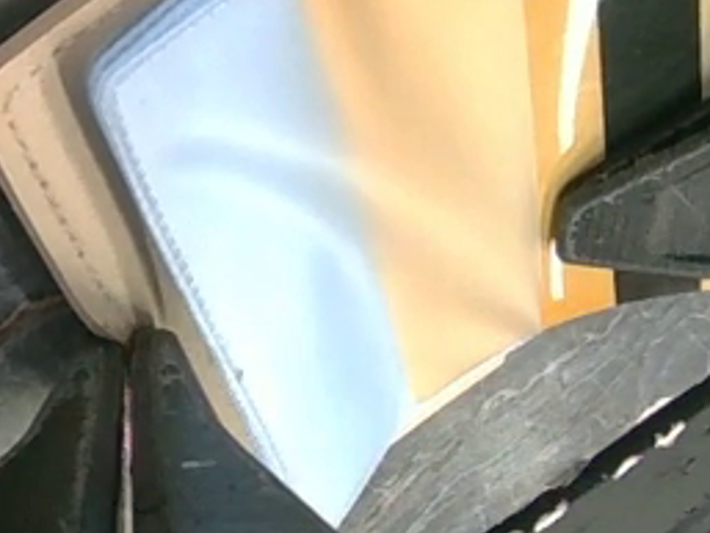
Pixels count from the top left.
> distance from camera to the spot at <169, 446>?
It's 10.3 centimetres away.
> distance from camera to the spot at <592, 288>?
It's 19.4 centimetres away.
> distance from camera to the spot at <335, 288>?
It's 15.7 centimetres away.
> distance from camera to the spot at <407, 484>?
It's 21.4 centimetres away.
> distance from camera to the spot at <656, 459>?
It's 27.3 centimetres away.
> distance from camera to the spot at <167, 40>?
It's 11.9 centimetres away.
